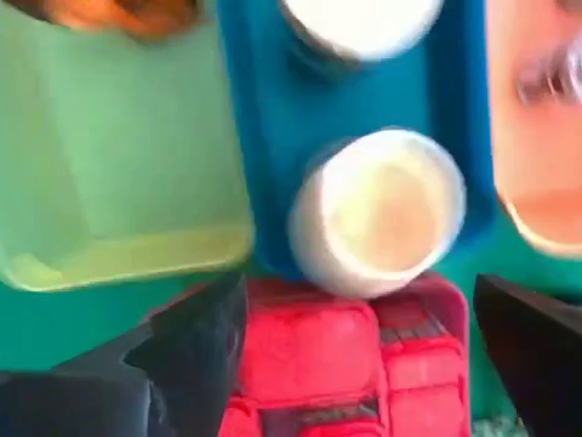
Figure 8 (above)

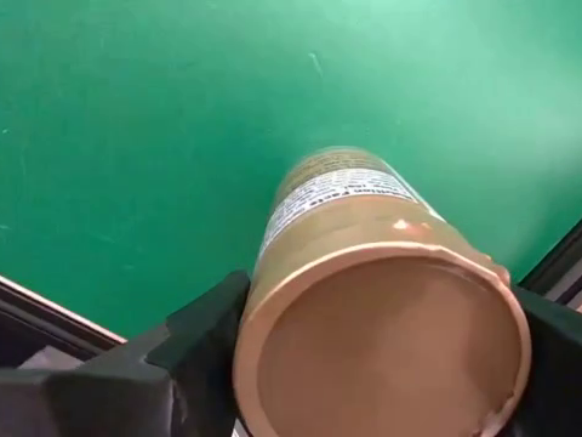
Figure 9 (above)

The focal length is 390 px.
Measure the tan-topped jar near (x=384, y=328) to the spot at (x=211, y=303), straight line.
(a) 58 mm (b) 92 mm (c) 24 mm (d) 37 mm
d
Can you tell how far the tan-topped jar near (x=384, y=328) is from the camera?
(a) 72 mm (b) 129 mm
a
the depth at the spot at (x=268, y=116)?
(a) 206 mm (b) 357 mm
a
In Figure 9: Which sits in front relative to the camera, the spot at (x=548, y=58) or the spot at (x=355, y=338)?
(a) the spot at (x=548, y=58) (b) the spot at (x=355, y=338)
b
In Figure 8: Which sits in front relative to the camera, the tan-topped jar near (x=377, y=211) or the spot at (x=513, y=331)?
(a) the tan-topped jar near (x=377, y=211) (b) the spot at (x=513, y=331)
b
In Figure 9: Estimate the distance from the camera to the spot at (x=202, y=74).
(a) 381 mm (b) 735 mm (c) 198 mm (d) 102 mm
c
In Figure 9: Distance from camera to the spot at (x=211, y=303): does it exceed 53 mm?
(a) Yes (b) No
a
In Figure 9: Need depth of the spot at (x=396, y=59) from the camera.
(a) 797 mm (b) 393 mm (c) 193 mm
c
